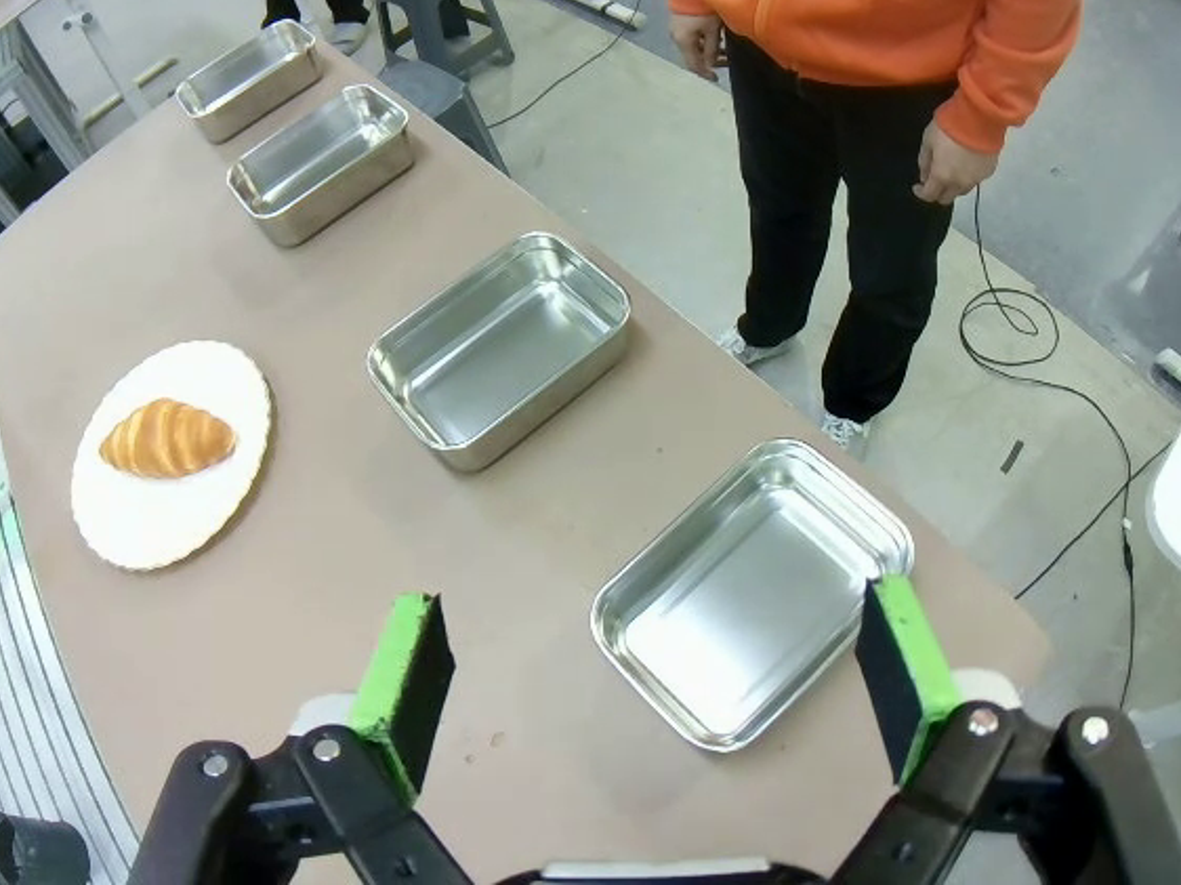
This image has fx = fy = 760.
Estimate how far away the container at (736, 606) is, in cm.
46.5
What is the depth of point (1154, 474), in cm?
133.1
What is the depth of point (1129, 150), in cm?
180.5
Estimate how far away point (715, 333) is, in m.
1.676
